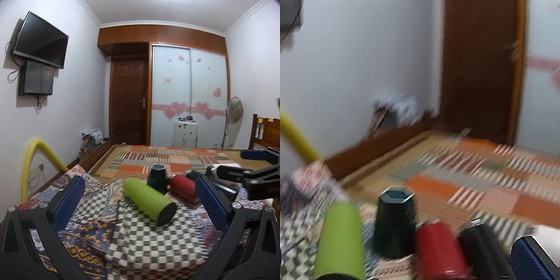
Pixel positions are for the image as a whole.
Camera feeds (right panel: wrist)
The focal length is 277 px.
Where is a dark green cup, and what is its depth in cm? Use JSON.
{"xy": [396, 227], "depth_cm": 38.3}
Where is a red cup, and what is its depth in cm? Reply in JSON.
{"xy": [441, 266], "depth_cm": 29.9}
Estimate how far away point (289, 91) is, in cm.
142.5
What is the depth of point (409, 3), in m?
2.221
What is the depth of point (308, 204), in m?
0.718
